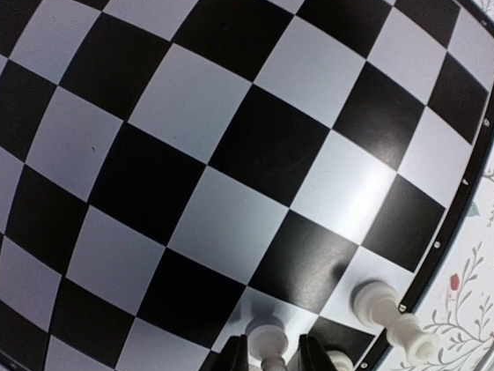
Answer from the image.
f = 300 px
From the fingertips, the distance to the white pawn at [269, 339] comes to 0.8 cm.
